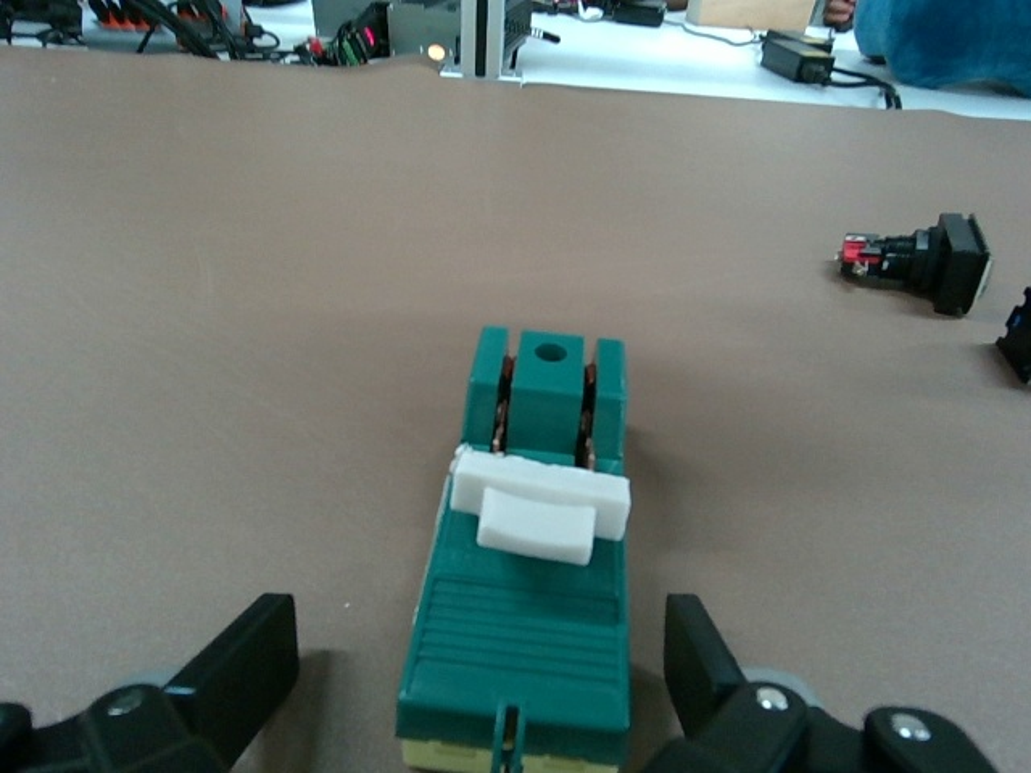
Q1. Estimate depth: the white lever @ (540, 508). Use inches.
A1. Around 5.1 in

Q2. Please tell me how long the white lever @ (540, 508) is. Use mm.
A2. Around 38 mm

